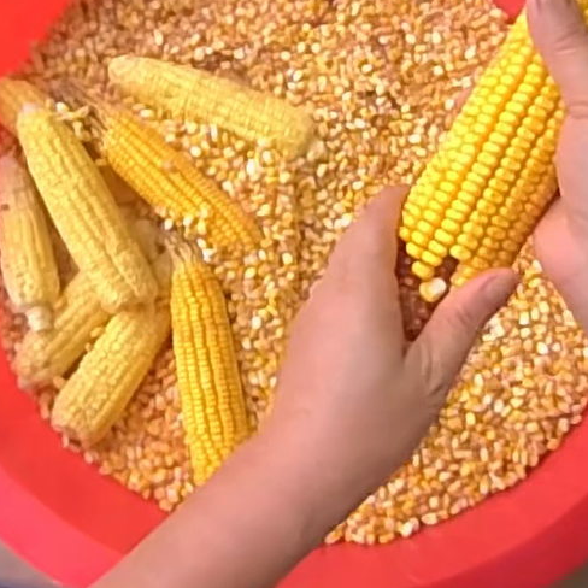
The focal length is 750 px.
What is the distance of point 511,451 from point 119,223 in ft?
1.23

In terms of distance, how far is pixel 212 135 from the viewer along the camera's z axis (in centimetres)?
65.6

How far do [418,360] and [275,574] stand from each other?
97 mm

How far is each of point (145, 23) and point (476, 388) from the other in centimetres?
45.6

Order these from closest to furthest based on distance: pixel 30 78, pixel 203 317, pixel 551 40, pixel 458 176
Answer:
pixel 551 40
pixel 458 176
pixel 203 317
pixel 30 78

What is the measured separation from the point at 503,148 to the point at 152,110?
1.441 ft

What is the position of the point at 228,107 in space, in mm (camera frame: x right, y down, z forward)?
(-58, -164, 652)

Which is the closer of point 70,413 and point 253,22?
point 70,413

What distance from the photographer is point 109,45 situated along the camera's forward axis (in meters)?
0.70

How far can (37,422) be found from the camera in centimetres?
64.3

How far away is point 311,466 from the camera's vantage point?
29.6cm

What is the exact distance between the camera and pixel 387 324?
0.987 feet

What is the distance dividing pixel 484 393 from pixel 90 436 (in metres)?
0.33

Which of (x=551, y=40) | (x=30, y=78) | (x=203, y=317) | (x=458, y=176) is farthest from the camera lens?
(x=30, y=78)

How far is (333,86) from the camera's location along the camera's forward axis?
695mm

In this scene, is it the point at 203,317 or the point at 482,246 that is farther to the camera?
the point at 203,317

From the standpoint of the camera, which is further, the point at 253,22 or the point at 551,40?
the point at 253,22

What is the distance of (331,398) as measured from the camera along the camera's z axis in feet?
0.98

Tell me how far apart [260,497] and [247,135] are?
42.6 cm

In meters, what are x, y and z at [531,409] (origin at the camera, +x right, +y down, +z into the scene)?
(0.200, 0.095, 0.642)

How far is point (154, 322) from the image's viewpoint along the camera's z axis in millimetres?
639

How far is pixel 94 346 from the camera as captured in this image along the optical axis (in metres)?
0.64

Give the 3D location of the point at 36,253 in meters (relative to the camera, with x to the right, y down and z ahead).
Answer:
(-0.215, -0.035, 0.634)
